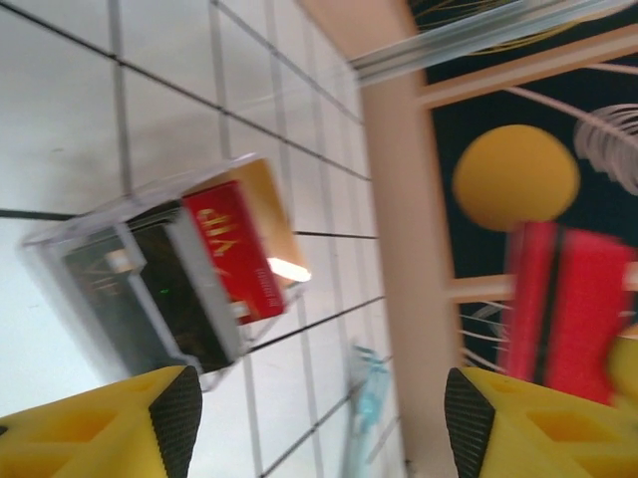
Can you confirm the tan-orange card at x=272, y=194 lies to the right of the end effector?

No

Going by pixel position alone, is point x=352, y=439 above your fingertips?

No

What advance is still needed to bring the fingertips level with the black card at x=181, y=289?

9.3 cm

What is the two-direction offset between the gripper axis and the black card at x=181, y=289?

Left 6.8 cm, down 3.4 cm

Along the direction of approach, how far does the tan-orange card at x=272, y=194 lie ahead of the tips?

16.9 cm

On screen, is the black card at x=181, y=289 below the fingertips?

No

